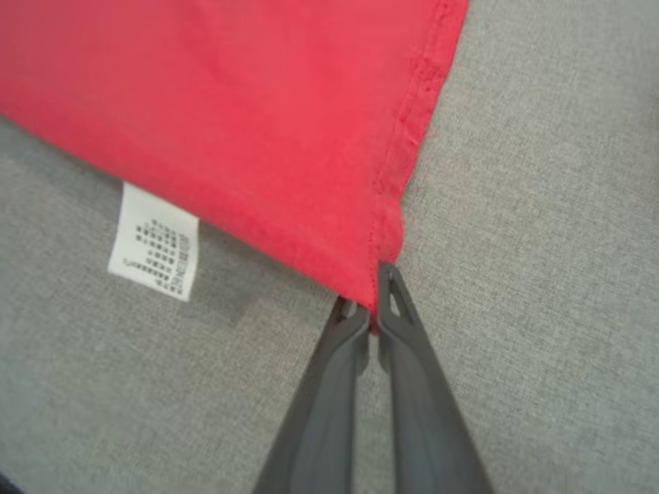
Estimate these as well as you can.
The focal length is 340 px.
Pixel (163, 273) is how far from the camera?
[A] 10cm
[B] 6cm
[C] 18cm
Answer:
[A]
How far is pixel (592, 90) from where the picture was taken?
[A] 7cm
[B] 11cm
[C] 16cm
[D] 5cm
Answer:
[C]
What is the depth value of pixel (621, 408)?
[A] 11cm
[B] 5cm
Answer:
[A]
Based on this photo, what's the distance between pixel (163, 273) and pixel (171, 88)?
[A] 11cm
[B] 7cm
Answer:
[A]
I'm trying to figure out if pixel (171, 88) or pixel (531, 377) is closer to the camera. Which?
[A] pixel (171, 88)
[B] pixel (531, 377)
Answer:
[B]
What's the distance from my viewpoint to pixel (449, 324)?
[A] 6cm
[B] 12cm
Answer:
[B]
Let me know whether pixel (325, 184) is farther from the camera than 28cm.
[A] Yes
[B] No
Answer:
[B]
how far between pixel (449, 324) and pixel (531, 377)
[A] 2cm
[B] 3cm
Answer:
[B]
